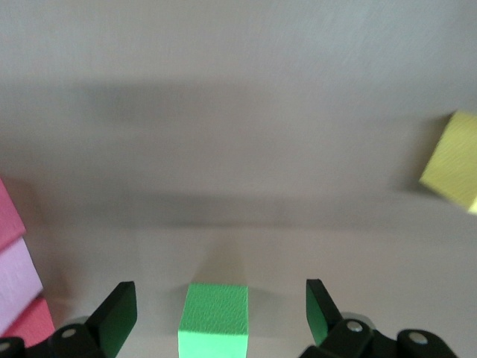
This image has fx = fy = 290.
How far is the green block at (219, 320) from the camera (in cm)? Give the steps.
Physical span: about 6.0 cm
Opposite edges: (180, 320), (248, 320)
Apparent span = 248 - 180 = 68 px
Depth = focal length * physical span / apparent span = 290 * 6.0 / 68 = 25.6 cm
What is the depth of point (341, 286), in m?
0.294
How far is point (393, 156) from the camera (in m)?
0.244
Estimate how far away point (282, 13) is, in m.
0.206
